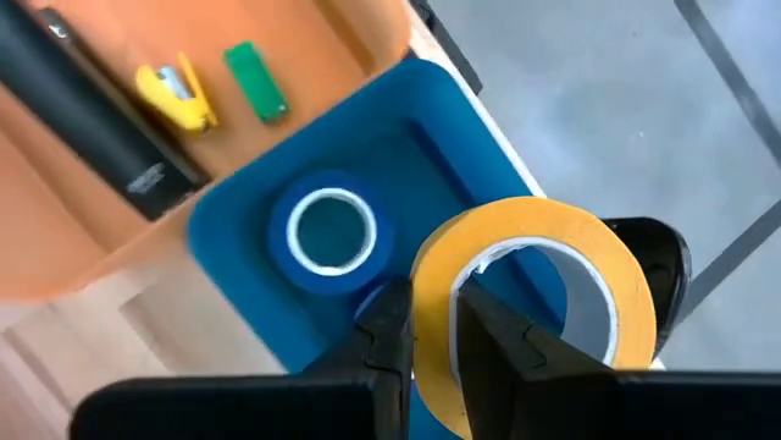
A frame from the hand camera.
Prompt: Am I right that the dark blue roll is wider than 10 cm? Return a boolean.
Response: false

